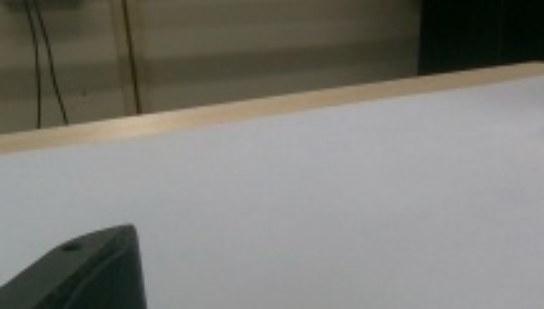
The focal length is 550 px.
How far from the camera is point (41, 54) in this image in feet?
4.585

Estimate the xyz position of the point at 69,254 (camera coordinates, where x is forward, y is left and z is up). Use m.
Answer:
(0.085, 0.029, -0.015)

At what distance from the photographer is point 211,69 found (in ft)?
5.344

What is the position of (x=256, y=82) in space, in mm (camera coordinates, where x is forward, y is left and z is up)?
(1709, 39, 214)

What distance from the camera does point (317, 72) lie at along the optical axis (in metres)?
1.792

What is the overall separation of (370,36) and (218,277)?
5.425 ft

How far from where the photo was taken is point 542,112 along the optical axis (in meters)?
0.479

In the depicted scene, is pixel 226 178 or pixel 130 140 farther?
pixel 130 140

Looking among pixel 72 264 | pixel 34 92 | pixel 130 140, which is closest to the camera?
pixel 72 264

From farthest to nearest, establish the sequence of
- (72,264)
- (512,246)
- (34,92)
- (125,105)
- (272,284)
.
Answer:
(125,105) > (34,92) > (512,246) > (272,284) > (72,264)

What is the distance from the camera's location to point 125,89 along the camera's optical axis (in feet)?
5.043

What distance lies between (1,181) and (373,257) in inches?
9.10

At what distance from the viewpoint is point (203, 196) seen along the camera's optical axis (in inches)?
13.57

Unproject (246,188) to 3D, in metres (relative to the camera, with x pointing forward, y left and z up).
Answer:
(0.353, 0.015, -0.022)

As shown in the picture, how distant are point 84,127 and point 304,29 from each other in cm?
129.0

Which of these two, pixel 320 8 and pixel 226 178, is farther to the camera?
pixel 320 8

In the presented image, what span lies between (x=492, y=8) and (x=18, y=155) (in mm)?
1364

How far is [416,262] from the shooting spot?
0.917ft

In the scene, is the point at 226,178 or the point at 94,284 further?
the point at 226,178

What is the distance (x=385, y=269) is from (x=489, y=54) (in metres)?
1.394

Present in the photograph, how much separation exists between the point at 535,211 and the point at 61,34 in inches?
51.31

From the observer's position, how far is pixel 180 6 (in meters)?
1.527

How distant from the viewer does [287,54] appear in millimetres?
1718
